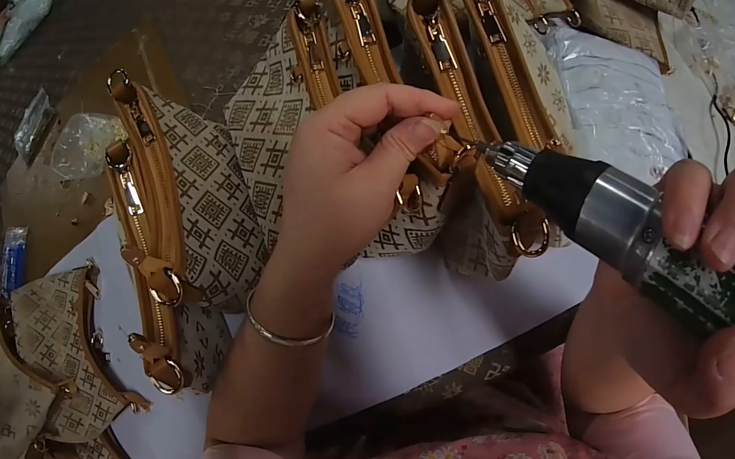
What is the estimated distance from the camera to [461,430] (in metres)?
0.36

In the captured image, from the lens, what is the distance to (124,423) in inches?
13.98

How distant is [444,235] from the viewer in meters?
0.32

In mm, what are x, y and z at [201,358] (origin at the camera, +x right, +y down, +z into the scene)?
(-132, 99, 262)

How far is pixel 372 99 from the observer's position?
0.18m

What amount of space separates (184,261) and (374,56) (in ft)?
0.66

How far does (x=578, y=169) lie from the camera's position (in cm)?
12.7

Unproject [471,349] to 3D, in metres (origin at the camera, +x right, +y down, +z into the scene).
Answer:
(0.097, 0.112, 0.328)

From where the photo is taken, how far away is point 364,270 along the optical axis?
36.0 cm

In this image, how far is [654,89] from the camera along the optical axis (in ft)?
1.02

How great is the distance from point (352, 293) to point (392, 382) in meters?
0.10

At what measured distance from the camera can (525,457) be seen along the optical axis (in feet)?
0.68

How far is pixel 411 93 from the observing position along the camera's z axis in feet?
0.59

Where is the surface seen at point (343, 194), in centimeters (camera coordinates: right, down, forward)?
(-1.1, -1.7, 17.8)

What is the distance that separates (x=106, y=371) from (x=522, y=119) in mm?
515
